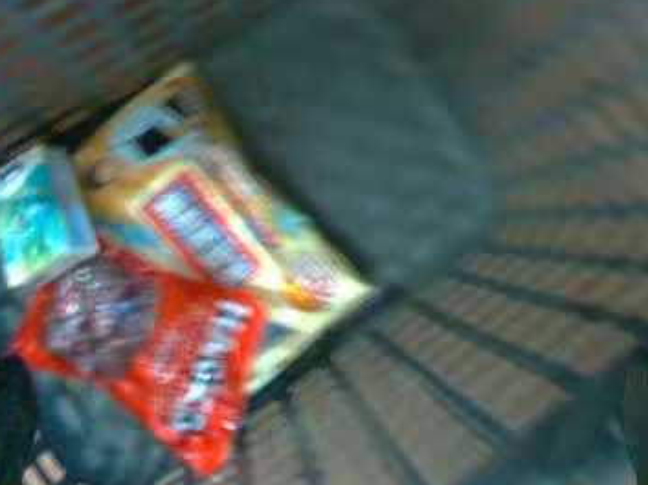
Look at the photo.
> If the robot grabbed at the view's centre and missed the grey basket at pixel <533, 83>, on which side of the grey basket at pixel <533, 83> did that attempt land, right or left? Return JSON.
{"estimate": "left"}
> For a grab at the centre of this view, which way would the grab be too far relative to the red snack packet at pixel <180, 384>, left or right? Return JSON.
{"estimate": "right"}
